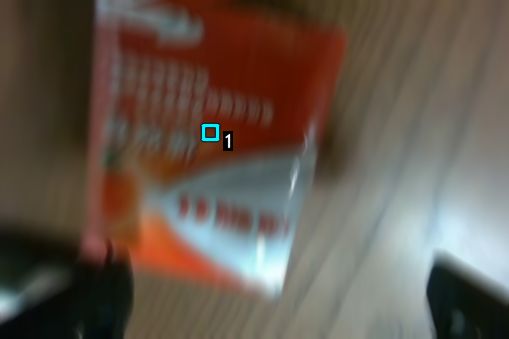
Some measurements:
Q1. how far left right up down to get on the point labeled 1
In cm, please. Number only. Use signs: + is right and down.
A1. (-1.9, -4.0)

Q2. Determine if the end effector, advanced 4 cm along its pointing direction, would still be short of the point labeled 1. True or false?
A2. False

